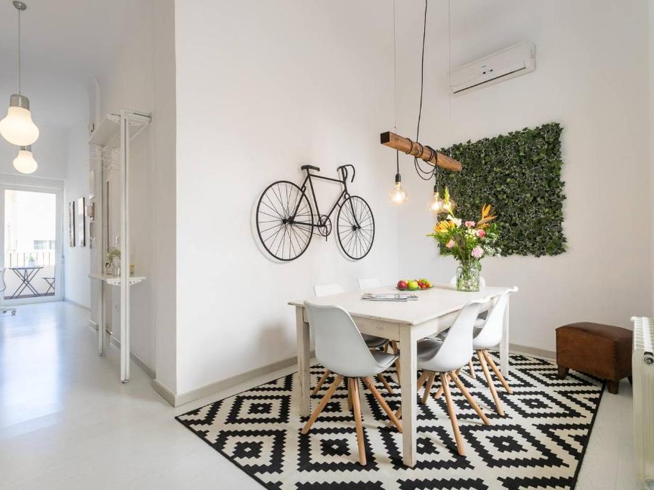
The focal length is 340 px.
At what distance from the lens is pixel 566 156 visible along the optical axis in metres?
3.46

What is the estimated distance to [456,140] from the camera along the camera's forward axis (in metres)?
4.21

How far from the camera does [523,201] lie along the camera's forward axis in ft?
12.0

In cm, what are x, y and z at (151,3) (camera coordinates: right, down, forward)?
(-155, -213, 298)

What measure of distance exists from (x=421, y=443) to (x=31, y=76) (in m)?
5.97

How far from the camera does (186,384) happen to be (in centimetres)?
252

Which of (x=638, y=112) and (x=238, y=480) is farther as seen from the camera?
(x=638, y=112)

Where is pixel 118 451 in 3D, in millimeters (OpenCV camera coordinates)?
(-1176, 1166, 1896)

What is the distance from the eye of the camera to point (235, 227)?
113 inches

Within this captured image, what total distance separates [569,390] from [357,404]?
1.86 m

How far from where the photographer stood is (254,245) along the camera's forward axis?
304 cm

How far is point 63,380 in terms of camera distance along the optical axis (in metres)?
2.85

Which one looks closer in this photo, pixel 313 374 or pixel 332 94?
pixel 313 374

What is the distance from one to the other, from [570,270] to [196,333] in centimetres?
351

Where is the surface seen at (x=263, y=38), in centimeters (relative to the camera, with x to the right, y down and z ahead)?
(-58, -187, 310)

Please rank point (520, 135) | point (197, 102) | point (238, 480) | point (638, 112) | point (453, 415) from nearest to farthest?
point (238, 480), point (453, 415), point (197, 102), point (638, 112), point (520, 135)

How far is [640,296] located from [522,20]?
294 centimetres

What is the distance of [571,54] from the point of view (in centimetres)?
342

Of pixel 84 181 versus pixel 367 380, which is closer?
pixel 367 380

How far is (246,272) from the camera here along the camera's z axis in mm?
2963

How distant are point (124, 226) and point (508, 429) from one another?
3.15 m

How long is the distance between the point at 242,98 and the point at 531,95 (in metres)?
2.95

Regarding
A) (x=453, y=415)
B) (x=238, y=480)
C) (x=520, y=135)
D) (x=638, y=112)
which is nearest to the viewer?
(x=238, y=480)
